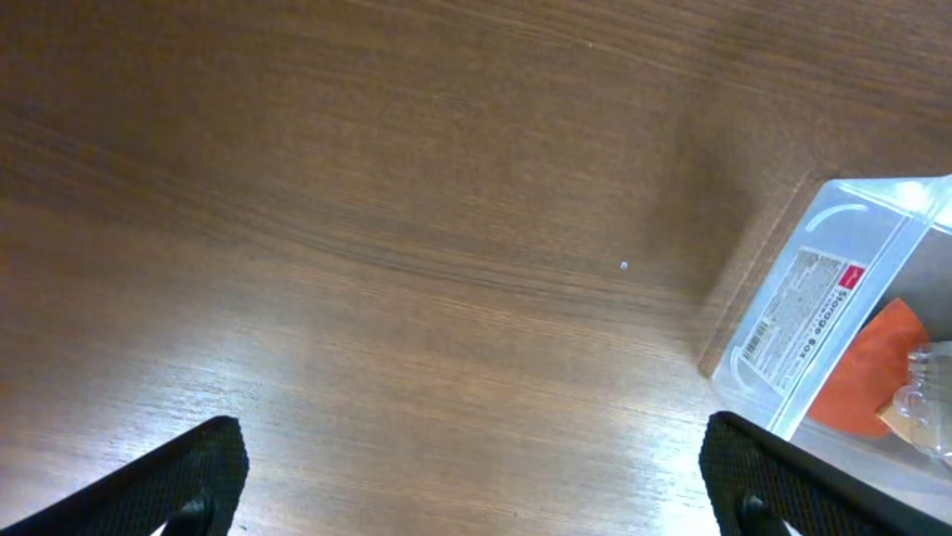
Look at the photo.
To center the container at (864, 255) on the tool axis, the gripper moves 199 millimetres to the right and 29 millimetres down.
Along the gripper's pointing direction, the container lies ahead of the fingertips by 153 millimetres.
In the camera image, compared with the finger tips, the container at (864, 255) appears higher.
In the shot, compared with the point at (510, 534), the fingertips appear higher.
